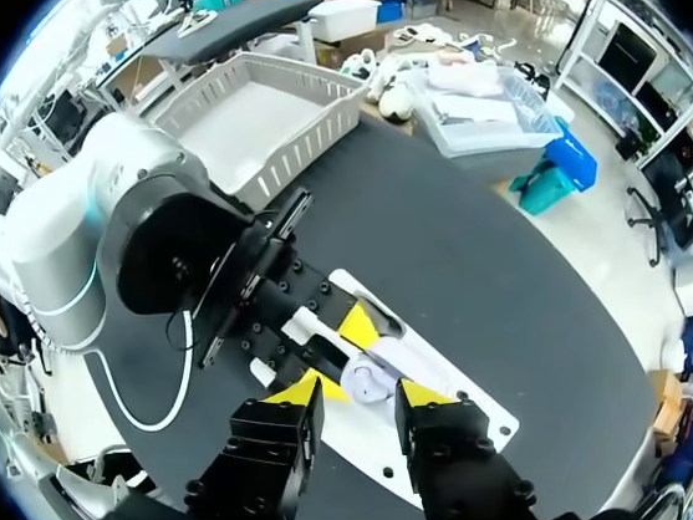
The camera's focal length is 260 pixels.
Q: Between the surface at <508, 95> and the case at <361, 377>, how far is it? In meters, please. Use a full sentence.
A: A string stretched from the case at <361, 377> to the surface at <508, 95> would measure 0.817 metres.
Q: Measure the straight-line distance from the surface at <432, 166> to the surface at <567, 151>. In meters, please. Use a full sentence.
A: The straight-line distance between the surface at <432, 166> and the surface at <567, 151> is 0.960 metres.
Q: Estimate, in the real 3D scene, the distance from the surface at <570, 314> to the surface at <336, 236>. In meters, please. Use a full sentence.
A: From the surface at <570, 314> to the surface at <336, 236> it is 0.344 metres.
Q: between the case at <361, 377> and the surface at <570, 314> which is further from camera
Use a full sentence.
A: Of the case at <361, 377> and the surface at <570, 314>, the one farther from the camera is the surface at <570, 314>.
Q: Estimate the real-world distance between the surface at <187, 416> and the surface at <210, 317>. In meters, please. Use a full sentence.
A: The distance of the surface at <187, 416> from the surface at <210, 317> is about 0.249 metres.
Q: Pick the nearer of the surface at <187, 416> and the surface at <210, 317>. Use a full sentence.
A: Of the surface at <187, 416> and the surface at <210, 317>, the lower depth value goes to the surface at <210, 317>.
